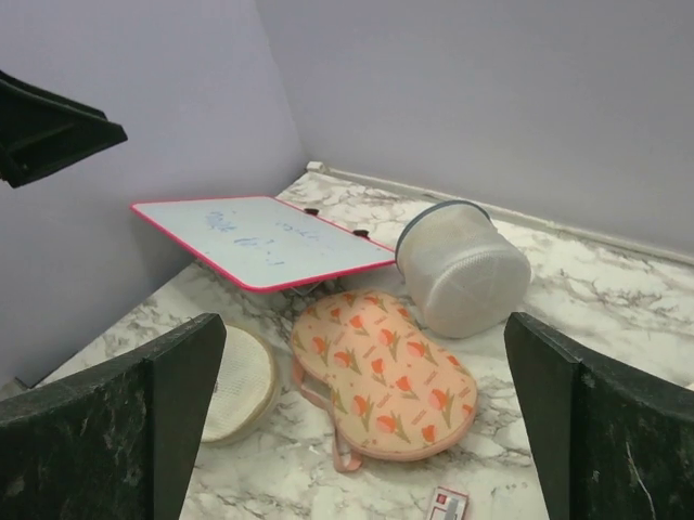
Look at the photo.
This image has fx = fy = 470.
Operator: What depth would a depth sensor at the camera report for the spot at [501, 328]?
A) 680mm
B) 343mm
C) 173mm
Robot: A
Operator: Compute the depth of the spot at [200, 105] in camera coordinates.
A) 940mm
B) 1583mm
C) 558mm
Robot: A
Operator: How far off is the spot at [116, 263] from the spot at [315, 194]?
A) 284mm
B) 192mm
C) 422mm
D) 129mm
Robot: C
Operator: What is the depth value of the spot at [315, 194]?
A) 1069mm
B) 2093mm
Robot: A
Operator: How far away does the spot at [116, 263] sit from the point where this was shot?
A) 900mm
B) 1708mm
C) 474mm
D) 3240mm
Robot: A
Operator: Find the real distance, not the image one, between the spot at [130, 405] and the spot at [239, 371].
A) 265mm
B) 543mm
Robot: B
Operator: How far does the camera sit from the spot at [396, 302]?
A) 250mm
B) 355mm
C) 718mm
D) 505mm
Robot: C
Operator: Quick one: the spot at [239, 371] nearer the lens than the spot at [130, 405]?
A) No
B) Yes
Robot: A
